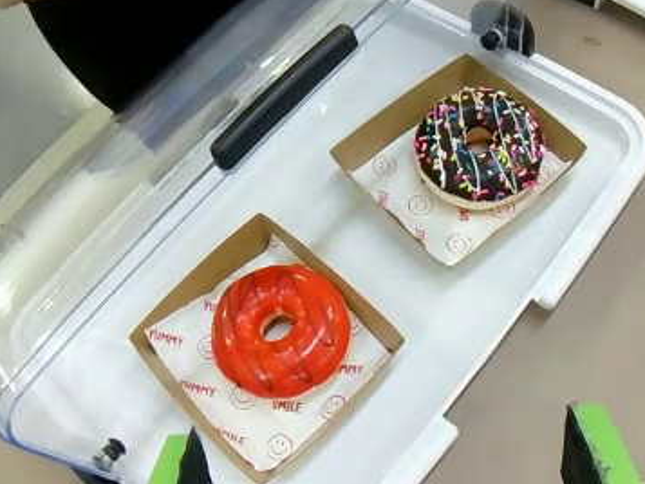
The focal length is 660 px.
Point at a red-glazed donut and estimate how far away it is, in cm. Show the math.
Position in the image: (288, 367)
Edge pixels: (212, 332), (349, 332)
Size in the image = 349 - 212 = 137 px
True size ≈ 9.0 cm
Distance = focal length · true size / size in the image = 660 · 9.0 / 137 = 43.4 cm
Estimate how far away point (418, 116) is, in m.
0.505
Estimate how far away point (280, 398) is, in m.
0.403
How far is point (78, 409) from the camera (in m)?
0.419
